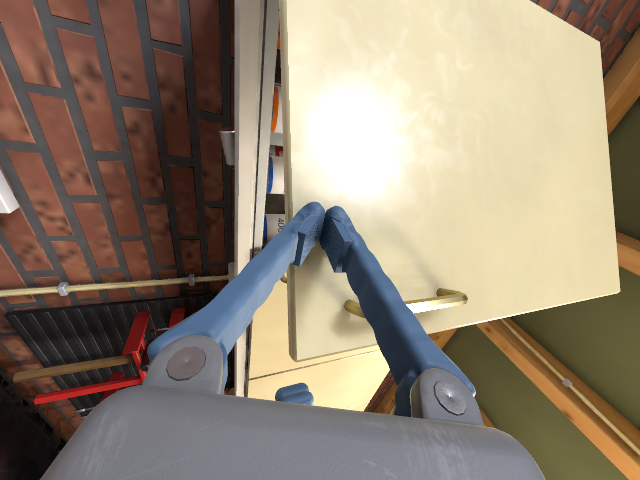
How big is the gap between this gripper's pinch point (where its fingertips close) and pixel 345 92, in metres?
0.117

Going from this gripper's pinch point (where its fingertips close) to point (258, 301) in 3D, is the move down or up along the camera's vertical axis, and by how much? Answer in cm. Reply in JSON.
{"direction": "down", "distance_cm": 4.1}

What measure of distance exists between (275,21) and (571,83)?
1.384 feet

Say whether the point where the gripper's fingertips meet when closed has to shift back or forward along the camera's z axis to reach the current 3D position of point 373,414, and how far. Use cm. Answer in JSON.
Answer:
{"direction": "back", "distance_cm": 12.1}

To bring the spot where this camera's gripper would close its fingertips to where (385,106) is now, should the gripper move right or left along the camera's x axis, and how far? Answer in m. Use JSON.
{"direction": "right", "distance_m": 0.058}

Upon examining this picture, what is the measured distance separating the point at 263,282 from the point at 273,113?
0.305 meters

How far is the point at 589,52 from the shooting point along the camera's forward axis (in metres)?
0.365

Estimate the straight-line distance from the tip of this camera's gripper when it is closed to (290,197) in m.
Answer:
0.031

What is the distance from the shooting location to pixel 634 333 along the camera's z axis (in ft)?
2.691

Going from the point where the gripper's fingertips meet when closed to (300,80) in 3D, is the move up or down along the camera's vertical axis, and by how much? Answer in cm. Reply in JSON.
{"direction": "up", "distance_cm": 11.3}

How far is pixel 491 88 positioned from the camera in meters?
0.273

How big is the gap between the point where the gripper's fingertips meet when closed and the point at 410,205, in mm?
96

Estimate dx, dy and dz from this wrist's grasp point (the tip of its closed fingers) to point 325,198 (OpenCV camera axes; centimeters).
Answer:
(0.3, -2.0, 1.2)

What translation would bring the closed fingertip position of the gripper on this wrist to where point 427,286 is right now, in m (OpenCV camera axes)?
(0.100, 0.057, 0.047)

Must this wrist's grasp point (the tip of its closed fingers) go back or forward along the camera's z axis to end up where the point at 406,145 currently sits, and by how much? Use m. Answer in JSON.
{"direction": "forward", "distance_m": 0.046}

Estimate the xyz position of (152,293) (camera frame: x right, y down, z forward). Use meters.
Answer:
(-0.489, 0.156, 0.686)

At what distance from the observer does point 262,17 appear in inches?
9.91

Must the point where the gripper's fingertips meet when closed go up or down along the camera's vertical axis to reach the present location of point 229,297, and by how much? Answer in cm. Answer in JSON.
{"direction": "down", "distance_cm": 3.5}

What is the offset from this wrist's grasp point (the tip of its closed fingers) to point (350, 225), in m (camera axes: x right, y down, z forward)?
(0.019, 0.003, -0.020)

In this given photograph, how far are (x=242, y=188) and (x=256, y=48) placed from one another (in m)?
0.166
